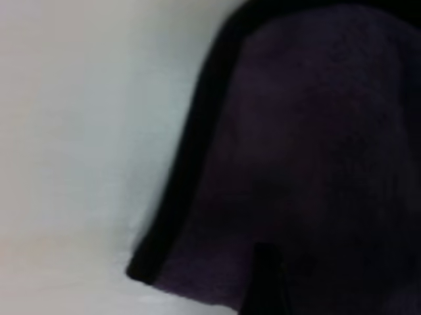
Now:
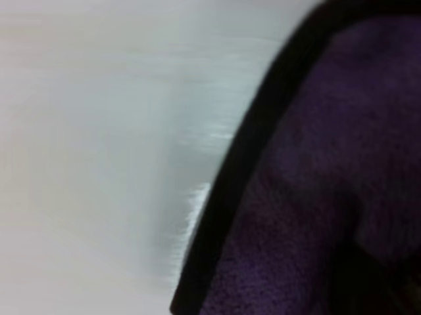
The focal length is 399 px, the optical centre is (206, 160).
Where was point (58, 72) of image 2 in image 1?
out of view
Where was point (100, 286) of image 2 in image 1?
out of view
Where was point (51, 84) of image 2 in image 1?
out of view
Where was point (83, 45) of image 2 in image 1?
out of view
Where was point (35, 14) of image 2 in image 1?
out of view
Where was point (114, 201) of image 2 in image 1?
out of view
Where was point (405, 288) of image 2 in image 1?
on the gripper
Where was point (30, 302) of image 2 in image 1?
out of view
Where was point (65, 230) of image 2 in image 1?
out of view
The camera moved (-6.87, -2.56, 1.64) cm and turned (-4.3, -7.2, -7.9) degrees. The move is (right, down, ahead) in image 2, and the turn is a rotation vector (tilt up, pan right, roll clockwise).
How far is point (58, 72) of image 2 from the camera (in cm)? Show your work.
In image 1: out of view, so can't triangulate
Depth ≈ 11.6 cm
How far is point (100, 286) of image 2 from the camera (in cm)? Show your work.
In image 1: out of view, so can't triangulate
Depth ≈ 14.2 cm
